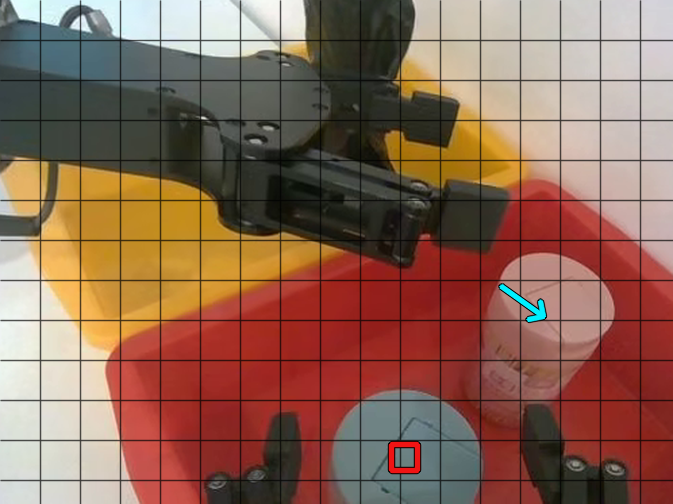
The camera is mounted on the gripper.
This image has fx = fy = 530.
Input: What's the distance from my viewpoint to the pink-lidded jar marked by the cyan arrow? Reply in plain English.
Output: The pink-lidded jar marked by the cyan arrow appears at a camera distance of 0.217 metres.
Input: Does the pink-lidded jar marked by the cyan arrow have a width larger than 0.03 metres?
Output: Yep
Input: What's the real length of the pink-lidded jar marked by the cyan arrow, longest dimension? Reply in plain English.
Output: A ruler laid along the pink-lidded jar marked by the cyan arrow would read about 0.086 metres.
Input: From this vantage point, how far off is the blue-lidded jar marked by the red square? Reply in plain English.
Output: The blue-lidded jar marked by the red square has a depth from the camera of 0.170 metres.
